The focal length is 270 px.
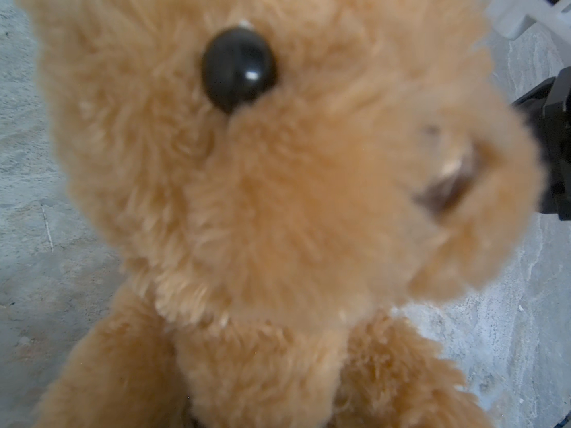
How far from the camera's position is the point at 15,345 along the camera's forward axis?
0.367 ft

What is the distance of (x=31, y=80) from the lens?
0.14 m

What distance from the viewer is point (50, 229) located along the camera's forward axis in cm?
13.0

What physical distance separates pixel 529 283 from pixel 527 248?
0.130 feet

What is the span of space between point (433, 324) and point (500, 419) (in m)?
0.10

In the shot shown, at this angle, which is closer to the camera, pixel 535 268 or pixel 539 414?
pixel 539 414

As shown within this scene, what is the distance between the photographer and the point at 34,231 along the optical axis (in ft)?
0.41

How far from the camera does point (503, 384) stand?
0.27 meters

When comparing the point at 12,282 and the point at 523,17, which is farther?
the point at 523,17

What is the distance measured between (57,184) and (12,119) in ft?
0.14

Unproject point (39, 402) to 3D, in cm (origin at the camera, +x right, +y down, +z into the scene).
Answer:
(-11.4, 8.2, 11.0)

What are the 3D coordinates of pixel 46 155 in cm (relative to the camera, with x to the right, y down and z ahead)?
(-13.3, -3.1, 13.7)

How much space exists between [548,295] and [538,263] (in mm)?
33

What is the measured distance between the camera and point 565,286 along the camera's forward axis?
36.0cm

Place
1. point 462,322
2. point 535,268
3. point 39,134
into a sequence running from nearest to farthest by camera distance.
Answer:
1. point 39,134
2. point 462,322
3. point 535,268

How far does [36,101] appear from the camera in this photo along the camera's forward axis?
0.14m

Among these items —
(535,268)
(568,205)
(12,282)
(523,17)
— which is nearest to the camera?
(12,282)

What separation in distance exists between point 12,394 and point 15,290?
0.04m

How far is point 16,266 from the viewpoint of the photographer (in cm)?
11.9

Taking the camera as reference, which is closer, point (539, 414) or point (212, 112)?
point (212, 112)

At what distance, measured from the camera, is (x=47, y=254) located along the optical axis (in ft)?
0.41

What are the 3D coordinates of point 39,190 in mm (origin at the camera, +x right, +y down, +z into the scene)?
(-132, -12, 132)

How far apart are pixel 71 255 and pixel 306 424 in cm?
14.1
